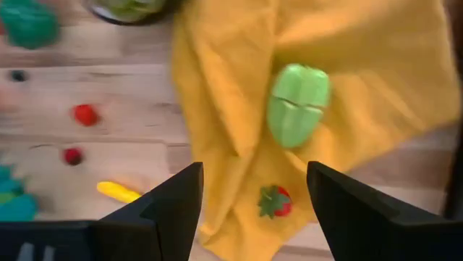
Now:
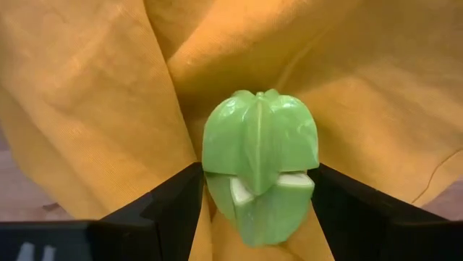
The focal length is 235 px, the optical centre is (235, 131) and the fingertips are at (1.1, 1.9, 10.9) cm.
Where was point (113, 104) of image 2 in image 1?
[241, 51]
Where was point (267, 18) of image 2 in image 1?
[324, 31]
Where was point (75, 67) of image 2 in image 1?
[233, 28]
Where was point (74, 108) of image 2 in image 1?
[218, 47]
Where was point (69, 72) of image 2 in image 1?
[227, 29]
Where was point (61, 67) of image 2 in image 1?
[227, 26]
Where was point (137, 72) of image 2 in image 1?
[261, 38]
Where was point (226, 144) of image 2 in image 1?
[286, 85]
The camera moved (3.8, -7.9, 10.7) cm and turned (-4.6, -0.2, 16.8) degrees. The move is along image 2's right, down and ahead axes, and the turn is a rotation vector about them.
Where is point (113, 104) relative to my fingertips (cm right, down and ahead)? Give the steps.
Match in image 1: (241, 51)
Lens distortion: small
Corrected for the turn = (241, 51) rotated by (4.6, 0.2, -16.8) degrees = (215, 31)
Shift in x = 215 − 113 = 102 px
Pixels from centre = 215 − 235 = -20 px
Depth = (focal length × move right − pixels from centre × move ahead) / shift = (235 × 3.8 − (-20) × 10.7) / 102 = (893 − (-214)) / 102 = 1107 / 102 = 10.9 cm
Right of the camera = (x − centre x) × depth / focal length = (113 − 235) × 10.9 / 235 = -5.7 cm
Down from the camera = (y − centre y) × depth / focal length = (104 − 131) × 10.9 / 235 = -1.3 cm
Offset = (right, down, depth) − fingertips = (-5.7, -1.3, 10.9) − (1.1, 1.9, 10.9) = (-6.8, -3.2, 0.0) cm
If I closed now, would that point be between the fingertips? no
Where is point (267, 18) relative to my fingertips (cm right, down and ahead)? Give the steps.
Match in image 1: (324, 31)
Lens distortion: small, but the point shifts too little to triangulate reliably
Depth by eye ≈ 9.1 cm
Right of the camera = (x − centre x) × depth / focal length = (267 − 235) × 9.1 / 235 = 1.2 cm
Down from the camera = (y − centre y) × depth / focal length = (18 − 131) × 9.1 / 235 = -4.4 cm
Offset = (right, down, depth) − fingertips = (1.2, -4.4, 9.1) − (1.1, 1.9, 10.9) = (0.1, -6.3, -1.8) cm
If I closed now, would that point be between the fingertips? no
